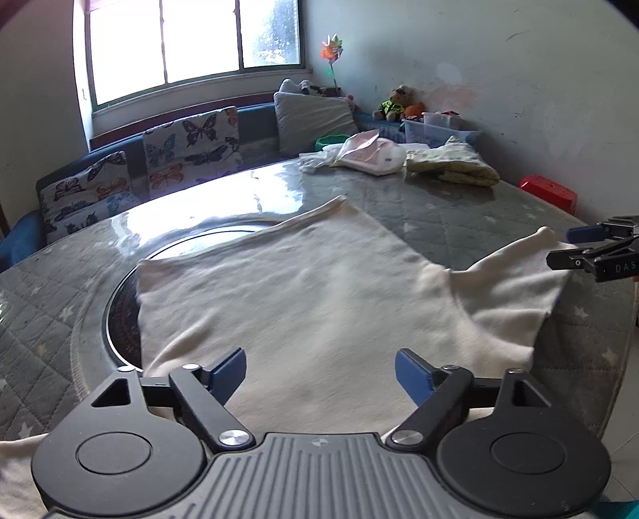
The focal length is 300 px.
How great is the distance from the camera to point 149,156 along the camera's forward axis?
139.7cm

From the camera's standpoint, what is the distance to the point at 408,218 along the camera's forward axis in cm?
38.1

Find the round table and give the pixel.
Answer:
(459, 215)

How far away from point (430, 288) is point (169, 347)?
9.04 inches

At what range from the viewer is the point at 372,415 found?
0.167 metres

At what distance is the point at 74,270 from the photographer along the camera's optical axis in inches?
12.84

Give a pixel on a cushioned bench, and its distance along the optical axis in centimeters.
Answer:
[187,147], 148.0 centimeters

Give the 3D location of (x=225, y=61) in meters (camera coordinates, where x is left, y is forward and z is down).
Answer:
(0.869, 2.035, -1.972)

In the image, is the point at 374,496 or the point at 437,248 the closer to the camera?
the point at 374,496

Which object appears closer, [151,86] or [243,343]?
[243,343]

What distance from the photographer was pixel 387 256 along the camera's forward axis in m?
0.301

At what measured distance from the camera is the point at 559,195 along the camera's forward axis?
0.977 m

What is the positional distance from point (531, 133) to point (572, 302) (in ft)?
4.936

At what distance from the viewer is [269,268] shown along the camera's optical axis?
0.302 meters

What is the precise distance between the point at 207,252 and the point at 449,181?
0.439 m

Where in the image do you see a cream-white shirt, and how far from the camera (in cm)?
(303, 295), 26.7 cm

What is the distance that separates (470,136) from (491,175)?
1139 mm

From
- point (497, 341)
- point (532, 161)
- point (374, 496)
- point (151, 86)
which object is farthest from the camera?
point (151, 86)

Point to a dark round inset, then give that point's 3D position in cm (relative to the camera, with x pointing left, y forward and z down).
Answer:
(123, 315), at (20.4, 25.7, 3.5)

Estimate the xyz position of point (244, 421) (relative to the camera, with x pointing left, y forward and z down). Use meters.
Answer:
(0.048, 0.166, 0.087)

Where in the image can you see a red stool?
(549, 191)

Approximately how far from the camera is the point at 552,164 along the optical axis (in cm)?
113.2
